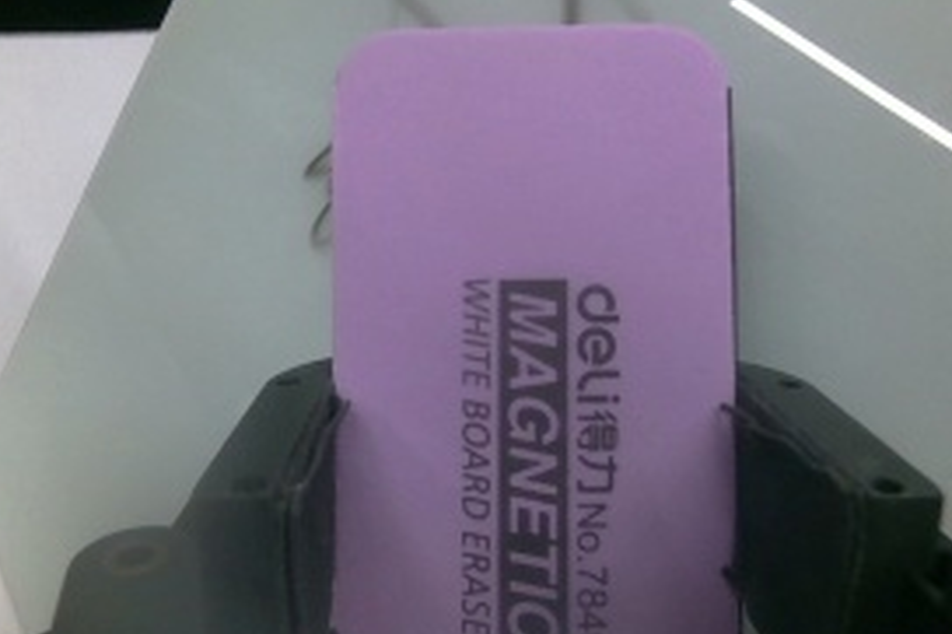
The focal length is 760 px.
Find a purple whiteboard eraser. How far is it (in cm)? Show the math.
Pixel: (537, 611)
Edges: (351, 409), (715, 409)
Size in pixels = 715 - 351 = 364 px
Actual size: about 4.2 cm
Distance = focal length * actual size / size in pixels = 760 * 4.2 / 364 = 8.8 cm
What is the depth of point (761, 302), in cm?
10.6
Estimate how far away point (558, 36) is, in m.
0.09
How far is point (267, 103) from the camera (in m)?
0.17
